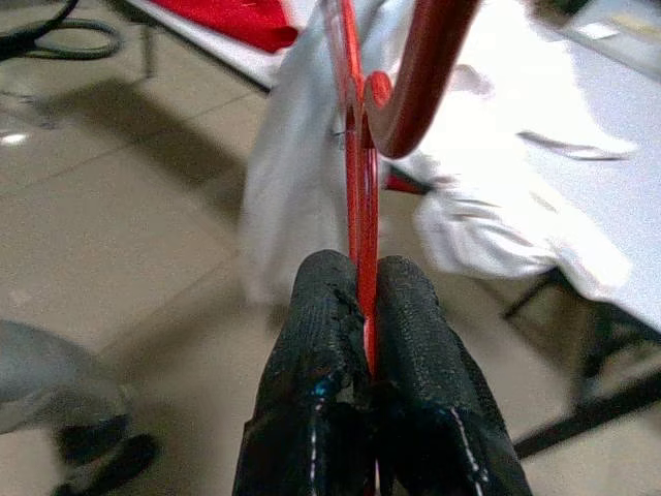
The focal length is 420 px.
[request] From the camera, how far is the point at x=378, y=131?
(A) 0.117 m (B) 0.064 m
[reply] B
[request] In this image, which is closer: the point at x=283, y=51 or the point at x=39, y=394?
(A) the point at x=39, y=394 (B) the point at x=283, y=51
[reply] A
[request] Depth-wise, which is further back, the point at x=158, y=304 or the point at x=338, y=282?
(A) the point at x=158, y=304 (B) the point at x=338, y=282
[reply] A
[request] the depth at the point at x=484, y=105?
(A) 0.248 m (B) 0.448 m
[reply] B
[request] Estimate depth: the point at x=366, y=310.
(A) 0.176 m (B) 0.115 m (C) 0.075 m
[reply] C
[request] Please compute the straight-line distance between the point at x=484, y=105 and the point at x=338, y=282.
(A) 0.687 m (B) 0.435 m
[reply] B
